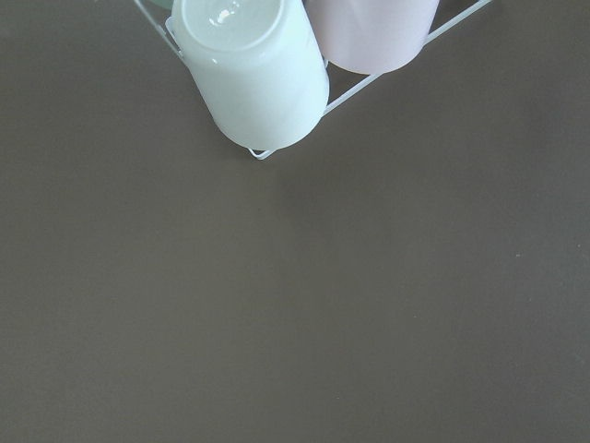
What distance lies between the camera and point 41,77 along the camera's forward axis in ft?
1.178

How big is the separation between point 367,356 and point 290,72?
0.758 ft

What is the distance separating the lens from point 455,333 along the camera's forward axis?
1.096 feet

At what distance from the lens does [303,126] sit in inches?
9.63

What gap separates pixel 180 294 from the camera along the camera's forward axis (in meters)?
0.349

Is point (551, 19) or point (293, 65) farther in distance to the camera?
point (551, 19)

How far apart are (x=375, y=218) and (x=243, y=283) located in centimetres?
11.8

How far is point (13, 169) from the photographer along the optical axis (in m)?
0.360

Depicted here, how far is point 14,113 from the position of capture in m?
0.360

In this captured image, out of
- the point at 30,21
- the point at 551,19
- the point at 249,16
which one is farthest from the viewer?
the point at 30,21

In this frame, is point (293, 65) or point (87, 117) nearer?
point (293, 65)

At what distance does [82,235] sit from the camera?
1.166 feet

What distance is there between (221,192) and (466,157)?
0.640ft

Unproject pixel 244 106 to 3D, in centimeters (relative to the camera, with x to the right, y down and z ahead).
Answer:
(-2.5, -5.8, 21.1)

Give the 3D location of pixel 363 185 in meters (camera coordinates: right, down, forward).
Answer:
(0.054, -0.030, 0.340)

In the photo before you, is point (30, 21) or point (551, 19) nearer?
point (551, 19)

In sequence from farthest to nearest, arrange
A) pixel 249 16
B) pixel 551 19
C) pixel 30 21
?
pixel 30 21, pixel 551 19, pixel 249 16

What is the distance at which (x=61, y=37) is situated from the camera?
0.358m

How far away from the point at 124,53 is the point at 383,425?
0.366 metres

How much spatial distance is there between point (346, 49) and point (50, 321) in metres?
0.316

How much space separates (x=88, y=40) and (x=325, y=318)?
0.302 meters

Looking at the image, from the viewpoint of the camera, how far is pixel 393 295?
0.338 m

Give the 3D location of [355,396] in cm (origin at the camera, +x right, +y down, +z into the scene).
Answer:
(4.7, 13.6, 33.9)
